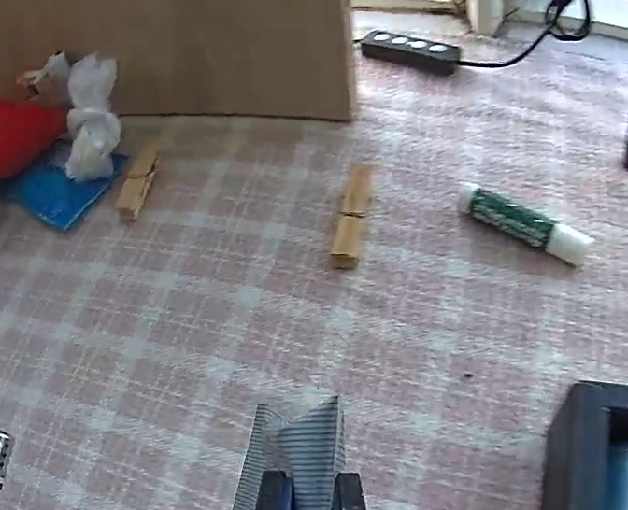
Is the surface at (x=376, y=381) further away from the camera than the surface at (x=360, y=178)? no
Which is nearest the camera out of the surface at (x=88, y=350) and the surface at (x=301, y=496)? Should be the surface at (x=301, y=496).
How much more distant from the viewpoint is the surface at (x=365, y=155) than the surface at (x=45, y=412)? It's 61 mm farther away.
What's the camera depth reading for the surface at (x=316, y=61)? The surface at (x=316, y=61) sits about 316 mm away.
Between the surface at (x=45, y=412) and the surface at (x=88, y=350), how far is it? It's about 39 mm.
